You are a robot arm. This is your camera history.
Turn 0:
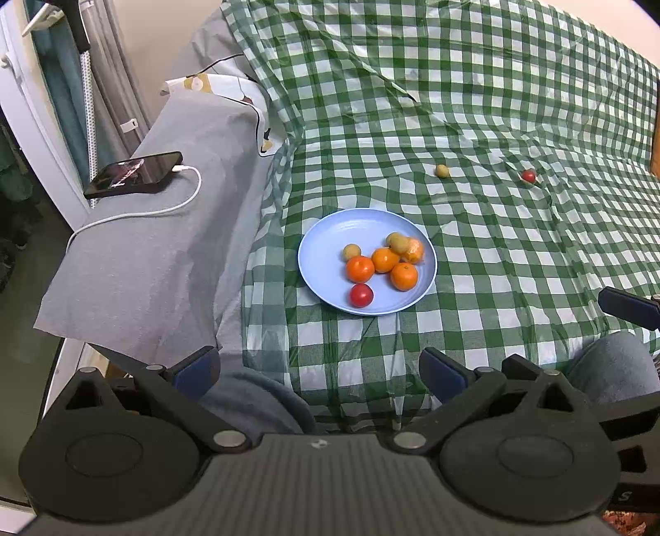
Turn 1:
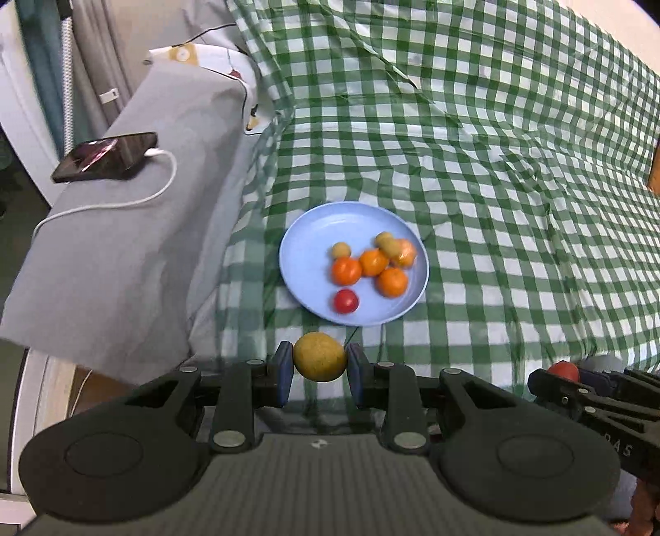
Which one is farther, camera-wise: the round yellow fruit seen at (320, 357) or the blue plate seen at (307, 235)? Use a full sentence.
Of the round yellow fruit seen at (320, 357) and the blue plate seen at (307, 235), the one farther from the camera is the blue plate.
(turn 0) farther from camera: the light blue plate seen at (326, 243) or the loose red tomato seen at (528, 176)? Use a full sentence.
Looking at the light blue plate seen at (326, 243) and the loose red tomato seen at (528, 176), the one further back is the loose red tomato.
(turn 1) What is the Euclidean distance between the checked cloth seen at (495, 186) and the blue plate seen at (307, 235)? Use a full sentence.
The checked cloth seen at (495, 186) and the blue plate seen at (307, 235) are 15 in apart.
